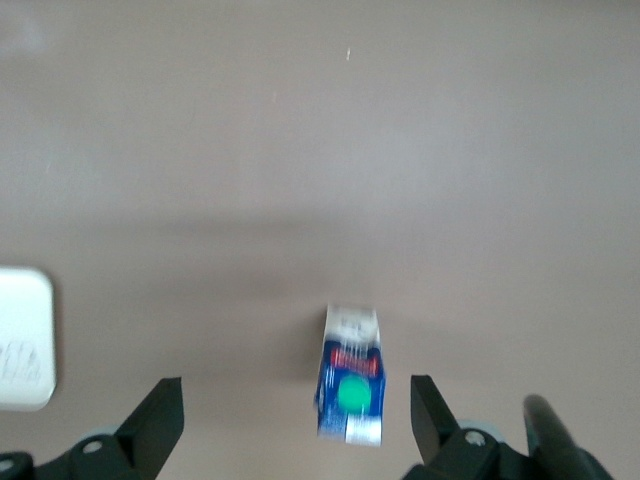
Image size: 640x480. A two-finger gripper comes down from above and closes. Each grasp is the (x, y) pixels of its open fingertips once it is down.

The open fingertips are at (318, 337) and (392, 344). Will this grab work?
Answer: No

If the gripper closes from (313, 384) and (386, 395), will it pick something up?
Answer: Yes

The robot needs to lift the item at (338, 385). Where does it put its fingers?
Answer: [[311, 382], [388, 397]]

